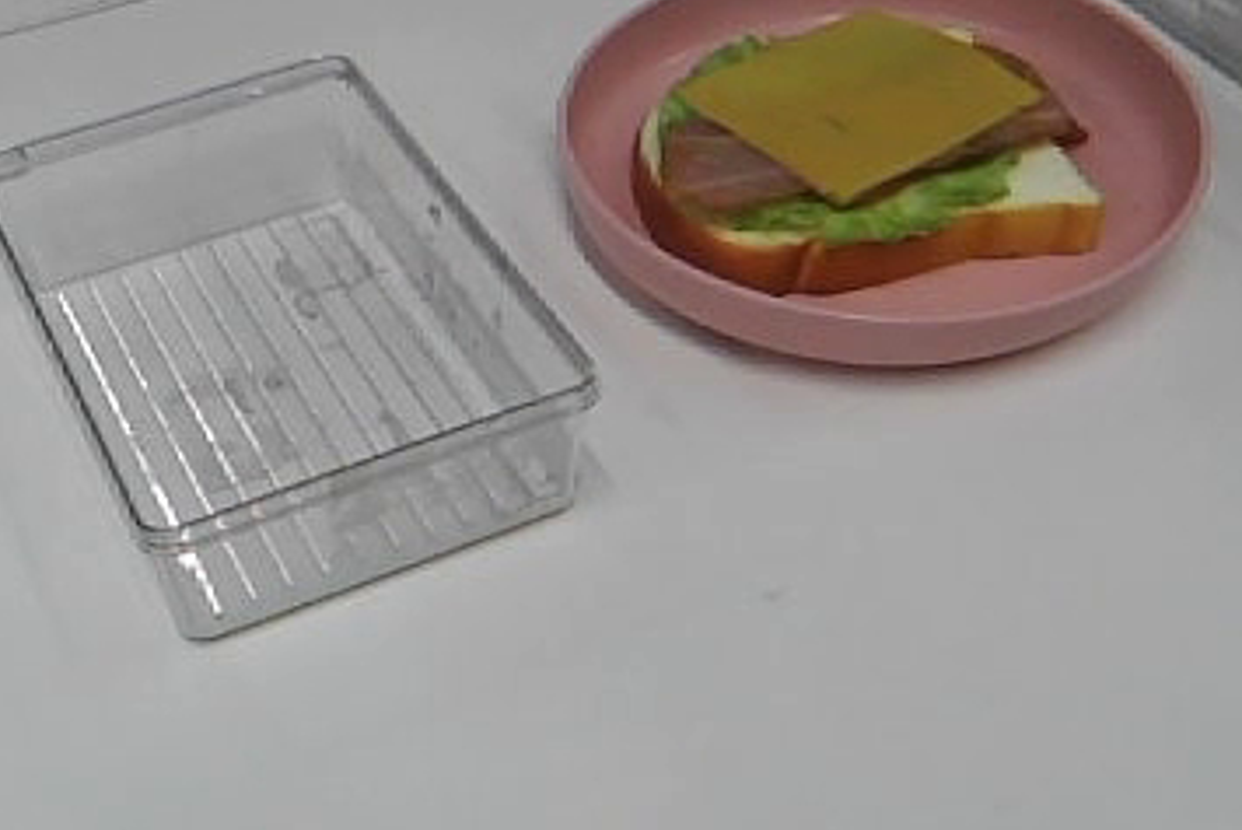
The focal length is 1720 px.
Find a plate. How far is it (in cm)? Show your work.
Pixel: (974, 309)
Endpoints: (561, 157), (1208, 157)
Apparent span = 1208 - 561 = 647 px
True span ≈ 20.5 cm
Depth = focal length * true span / apparent span = 1720 * 20.5 / 647 = 54.5 cm
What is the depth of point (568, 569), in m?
0.488
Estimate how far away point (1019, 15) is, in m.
0.619
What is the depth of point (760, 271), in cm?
54.7
